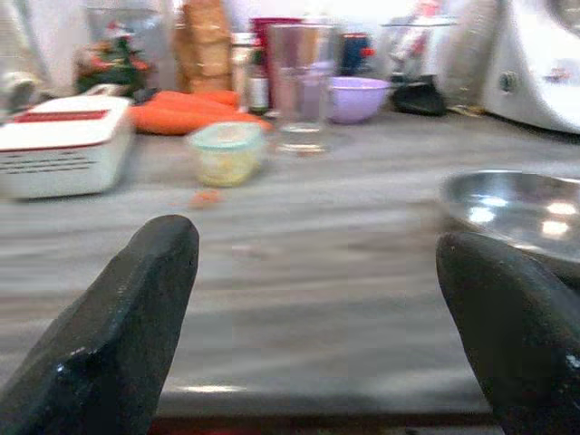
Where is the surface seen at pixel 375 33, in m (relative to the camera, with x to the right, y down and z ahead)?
(0.156, -0.350, 0.698)

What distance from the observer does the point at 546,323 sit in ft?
0.204

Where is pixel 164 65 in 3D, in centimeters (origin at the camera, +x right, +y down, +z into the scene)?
(-23.0, -26.9, 65.2)

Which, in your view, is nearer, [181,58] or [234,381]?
[234,381]

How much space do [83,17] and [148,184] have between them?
475mm

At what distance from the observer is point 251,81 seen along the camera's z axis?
63.4cm

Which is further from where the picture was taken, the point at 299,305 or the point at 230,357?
the point at 299,305

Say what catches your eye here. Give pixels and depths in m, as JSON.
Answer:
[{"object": "tub", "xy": [226, 153], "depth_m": 0.343}]

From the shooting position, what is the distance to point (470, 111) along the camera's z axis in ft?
2.234

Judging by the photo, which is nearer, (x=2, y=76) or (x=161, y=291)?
(x=161, y=291)

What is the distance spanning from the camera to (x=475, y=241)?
0.292 ft

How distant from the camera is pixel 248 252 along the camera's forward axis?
0.854 feet

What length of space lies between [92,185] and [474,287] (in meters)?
0.334

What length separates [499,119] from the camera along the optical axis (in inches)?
25.02

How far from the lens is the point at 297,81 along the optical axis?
0.414m

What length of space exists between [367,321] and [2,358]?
18.3 centimetres

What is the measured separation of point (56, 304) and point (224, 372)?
0.114 metres

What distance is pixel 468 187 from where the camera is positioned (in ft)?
0.979
